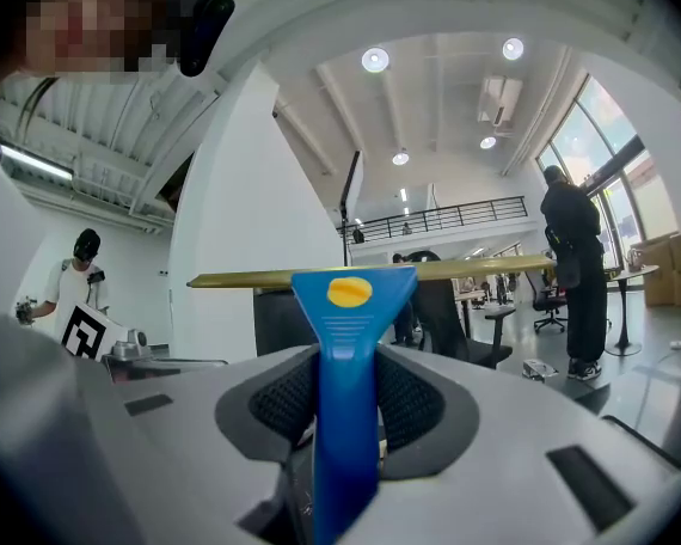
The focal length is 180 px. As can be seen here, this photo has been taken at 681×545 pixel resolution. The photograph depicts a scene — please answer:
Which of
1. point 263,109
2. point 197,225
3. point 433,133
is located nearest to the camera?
point 197,225

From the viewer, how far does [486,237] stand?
466.4 cm

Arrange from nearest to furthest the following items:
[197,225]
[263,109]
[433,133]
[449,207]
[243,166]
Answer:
[197,225], [243,166], [263,109], [433,133], [449,207]

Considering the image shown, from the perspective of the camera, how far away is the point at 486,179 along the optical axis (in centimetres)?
474.6

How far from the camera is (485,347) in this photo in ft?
3.349

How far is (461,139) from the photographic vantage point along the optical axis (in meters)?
4.219

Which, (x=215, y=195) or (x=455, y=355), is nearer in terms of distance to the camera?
(x=215, y=195)

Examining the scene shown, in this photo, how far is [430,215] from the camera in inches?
227.55

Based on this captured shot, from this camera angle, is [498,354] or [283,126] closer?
[498,354]

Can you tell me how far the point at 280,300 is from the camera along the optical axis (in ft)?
3.440

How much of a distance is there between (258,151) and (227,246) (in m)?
0.538

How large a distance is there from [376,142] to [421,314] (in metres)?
6.332

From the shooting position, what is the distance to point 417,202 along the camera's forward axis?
6409 mm

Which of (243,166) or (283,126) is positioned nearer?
(243,166)

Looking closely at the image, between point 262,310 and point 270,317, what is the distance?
0.062 m

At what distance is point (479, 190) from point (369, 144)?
419.3 cm

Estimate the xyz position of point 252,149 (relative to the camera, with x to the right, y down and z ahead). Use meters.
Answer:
(-0.432, -0.587, 0.724)

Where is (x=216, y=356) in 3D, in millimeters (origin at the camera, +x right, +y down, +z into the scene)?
(-409, 282, 511)

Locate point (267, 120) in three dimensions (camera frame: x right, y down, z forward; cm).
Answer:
(-43.4, -87.1, 81.0)

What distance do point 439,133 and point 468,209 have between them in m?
2.654

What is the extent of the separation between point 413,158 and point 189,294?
7.100m

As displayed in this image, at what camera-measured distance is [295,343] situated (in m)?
1.089

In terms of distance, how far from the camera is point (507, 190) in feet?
14.473
